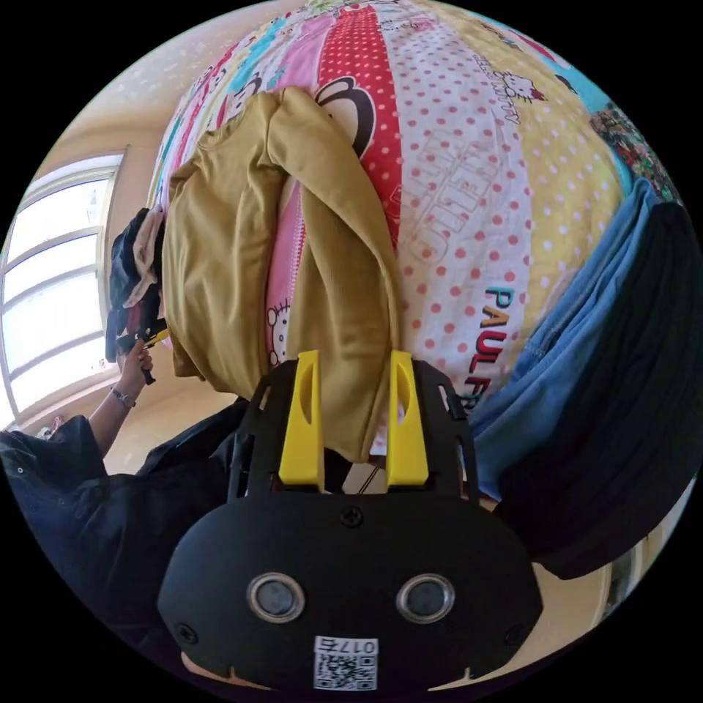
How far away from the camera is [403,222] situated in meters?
0.14

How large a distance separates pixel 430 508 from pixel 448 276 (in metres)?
0.15

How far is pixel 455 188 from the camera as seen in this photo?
11.5 centimetres

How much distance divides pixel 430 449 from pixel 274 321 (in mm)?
211

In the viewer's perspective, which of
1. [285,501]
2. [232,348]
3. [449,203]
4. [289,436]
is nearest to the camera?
[285,501]

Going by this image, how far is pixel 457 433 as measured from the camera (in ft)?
0.23

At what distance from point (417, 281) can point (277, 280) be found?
0.492 feet

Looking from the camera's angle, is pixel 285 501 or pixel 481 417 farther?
pixel 481 417

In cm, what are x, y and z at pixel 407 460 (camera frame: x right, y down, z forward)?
(2.0, 3.5, 6.4)

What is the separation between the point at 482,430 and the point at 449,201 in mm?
188

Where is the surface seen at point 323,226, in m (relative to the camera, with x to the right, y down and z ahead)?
(-0.020, -0.107, 0.148)

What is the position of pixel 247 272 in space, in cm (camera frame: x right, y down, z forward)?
(-11.6, -9.9, 20.9)

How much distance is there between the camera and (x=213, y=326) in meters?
0.26

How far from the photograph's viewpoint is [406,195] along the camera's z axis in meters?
0.14

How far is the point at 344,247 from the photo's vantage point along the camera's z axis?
0.15m

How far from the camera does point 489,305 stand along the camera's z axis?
0.13m

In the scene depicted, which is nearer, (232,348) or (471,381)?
(471,381)

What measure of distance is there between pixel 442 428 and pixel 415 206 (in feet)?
0.53

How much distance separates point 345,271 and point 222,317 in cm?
18.5

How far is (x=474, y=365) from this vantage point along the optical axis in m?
0.15

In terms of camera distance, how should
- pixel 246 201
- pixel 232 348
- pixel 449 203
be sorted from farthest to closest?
pixel 232 348 > pixel 246 201 > pixel 449 203

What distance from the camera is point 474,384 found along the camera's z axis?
153mm

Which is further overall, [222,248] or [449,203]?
[222,248]
